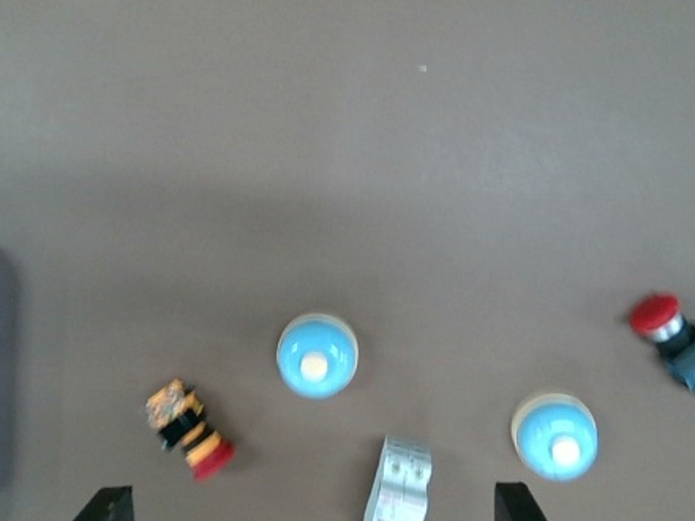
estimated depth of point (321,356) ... 44.8 cm
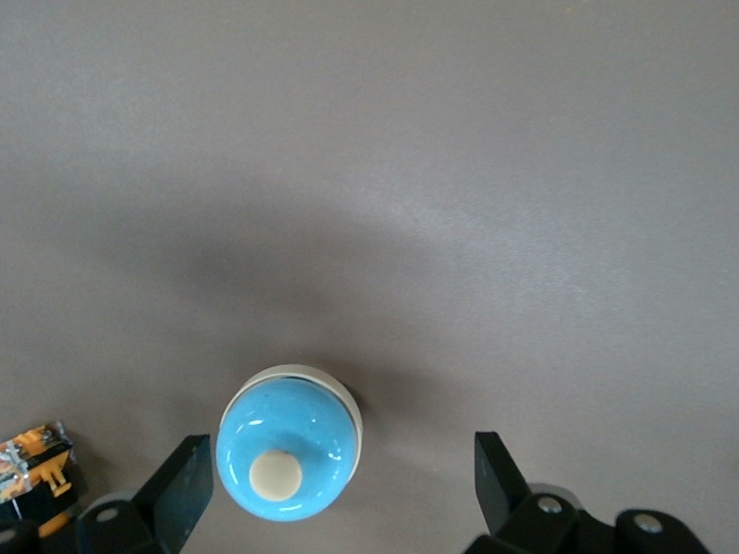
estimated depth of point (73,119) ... 20.2 cm
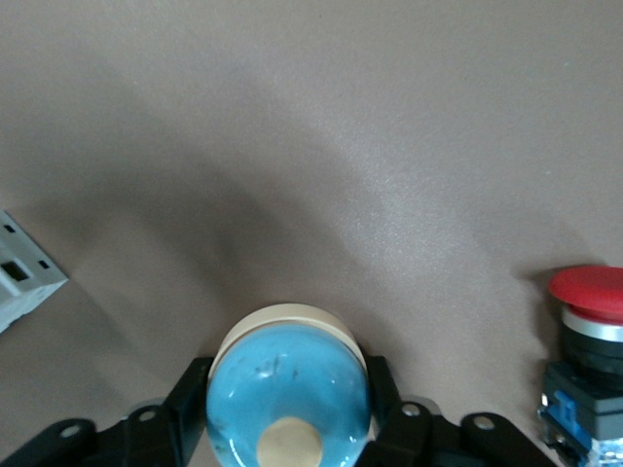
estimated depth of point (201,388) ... 13.6 cm
